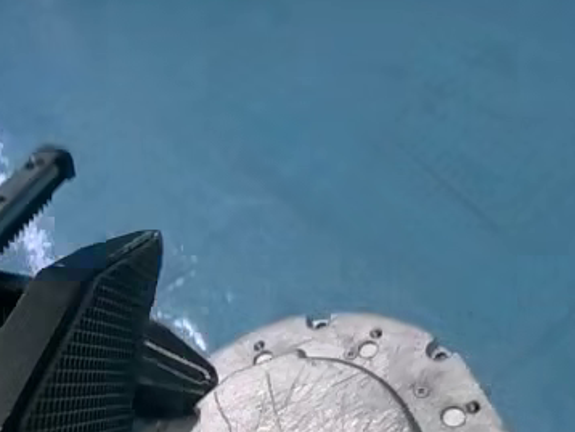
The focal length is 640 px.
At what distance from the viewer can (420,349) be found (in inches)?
5.94

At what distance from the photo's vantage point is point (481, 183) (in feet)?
0.83

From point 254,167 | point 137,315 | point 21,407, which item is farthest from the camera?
point 254,167

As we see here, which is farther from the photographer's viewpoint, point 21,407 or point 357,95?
point 357,95

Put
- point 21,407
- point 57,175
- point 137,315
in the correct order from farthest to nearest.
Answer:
point 57,175 → point 137,315 → point 21,407

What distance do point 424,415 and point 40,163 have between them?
15.4 centimetres

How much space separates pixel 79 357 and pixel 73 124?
296mm

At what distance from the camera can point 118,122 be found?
1.103 feet

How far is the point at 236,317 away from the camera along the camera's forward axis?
0.23 m

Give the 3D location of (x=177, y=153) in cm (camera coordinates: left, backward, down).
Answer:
(5.3, -30.3, -3.0)

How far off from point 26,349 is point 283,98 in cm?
25.9

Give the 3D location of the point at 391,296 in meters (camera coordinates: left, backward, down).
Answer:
(-0.037, -0.224, 0.028)

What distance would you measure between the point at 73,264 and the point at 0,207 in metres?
0.13

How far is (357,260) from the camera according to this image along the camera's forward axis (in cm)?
23.9

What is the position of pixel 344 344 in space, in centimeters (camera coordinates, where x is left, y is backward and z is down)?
(-1.4, -15.6, 3.1)

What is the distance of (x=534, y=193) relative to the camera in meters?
0.24

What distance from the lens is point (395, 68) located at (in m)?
0.32

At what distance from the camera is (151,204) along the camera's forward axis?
0.918ft

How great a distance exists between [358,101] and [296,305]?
119mm

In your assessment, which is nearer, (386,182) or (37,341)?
(37,341)

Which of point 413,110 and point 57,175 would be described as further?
point 413,110

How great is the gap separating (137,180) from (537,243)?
176 mm

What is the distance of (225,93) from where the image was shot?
33.1cm
